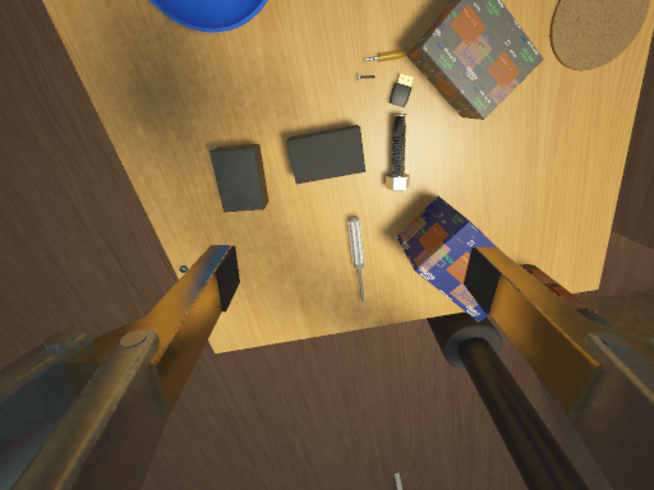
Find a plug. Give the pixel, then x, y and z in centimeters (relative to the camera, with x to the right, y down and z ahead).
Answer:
[401, 91], at (8.0, -16.4, 32.2)

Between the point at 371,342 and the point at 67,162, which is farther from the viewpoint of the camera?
the point at 371,342

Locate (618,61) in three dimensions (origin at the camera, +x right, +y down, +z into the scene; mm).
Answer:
(309, -194, 320)

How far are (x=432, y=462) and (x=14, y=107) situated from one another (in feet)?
9.360

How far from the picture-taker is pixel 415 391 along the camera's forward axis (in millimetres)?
1740

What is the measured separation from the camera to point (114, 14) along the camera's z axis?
0.298 meters

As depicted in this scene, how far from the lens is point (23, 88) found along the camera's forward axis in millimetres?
1065

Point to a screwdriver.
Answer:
(357, 248)

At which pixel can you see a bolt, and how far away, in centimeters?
[397,156], 34.1 centimeters

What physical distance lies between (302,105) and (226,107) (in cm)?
8.4

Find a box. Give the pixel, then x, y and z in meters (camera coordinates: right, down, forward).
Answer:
(327,153), at (0.001, -0.097, 0.322)

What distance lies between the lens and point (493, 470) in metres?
2.083

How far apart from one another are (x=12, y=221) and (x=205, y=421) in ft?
4.687

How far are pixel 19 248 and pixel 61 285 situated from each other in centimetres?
22.3

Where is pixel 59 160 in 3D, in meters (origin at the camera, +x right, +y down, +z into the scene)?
(-1.037, -0.329, 1.170)

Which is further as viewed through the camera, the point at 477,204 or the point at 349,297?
the point at 349,297

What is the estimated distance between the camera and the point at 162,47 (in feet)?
1.019

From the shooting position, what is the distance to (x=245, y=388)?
5.634ft

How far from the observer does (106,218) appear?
127.5cm

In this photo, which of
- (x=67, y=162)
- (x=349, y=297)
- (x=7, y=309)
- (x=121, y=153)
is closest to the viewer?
(x=121, y=153)

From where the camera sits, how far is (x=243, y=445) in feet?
6.367
